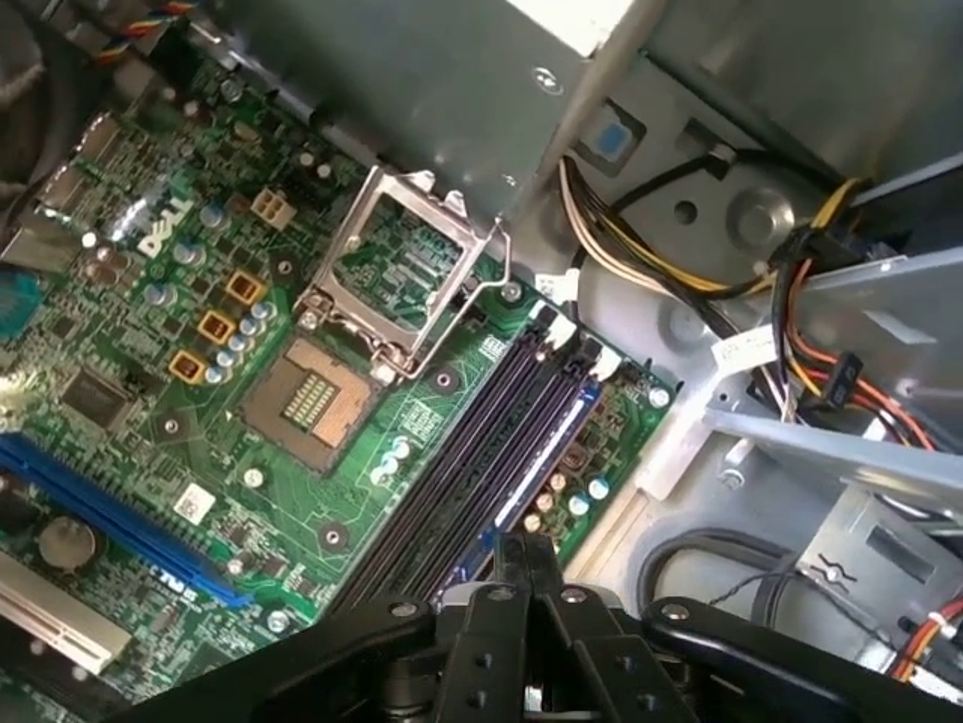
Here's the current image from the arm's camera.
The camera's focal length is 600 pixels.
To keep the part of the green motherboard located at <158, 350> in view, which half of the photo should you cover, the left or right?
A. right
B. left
A. right
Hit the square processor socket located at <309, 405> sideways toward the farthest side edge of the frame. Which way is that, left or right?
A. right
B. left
A. right
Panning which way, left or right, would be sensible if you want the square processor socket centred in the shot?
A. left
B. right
A. left
